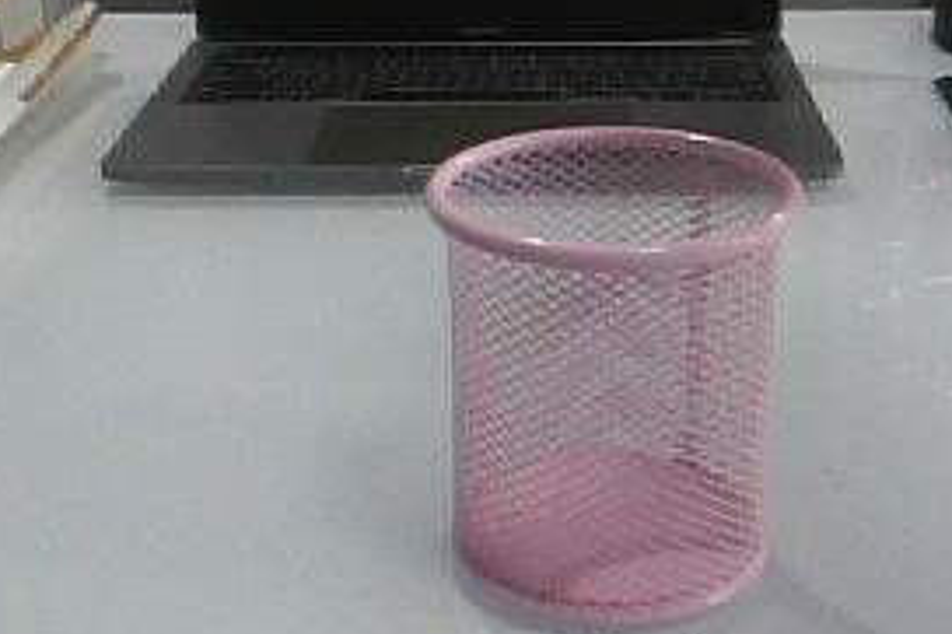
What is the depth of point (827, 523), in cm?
45.7
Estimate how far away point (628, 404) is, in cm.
39.1
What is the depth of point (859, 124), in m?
0.77
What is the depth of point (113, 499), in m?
0.47
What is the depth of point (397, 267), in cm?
62.8
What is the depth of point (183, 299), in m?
0.60
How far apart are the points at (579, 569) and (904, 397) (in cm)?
15.5
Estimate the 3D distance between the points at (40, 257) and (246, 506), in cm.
20.4
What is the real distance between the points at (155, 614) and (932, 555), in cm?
19.7
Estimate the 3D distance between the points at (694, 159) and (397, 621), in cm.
13.9
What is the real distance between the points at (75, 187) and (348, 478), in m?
0.27
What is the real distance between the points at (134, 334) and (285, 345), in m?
0.05
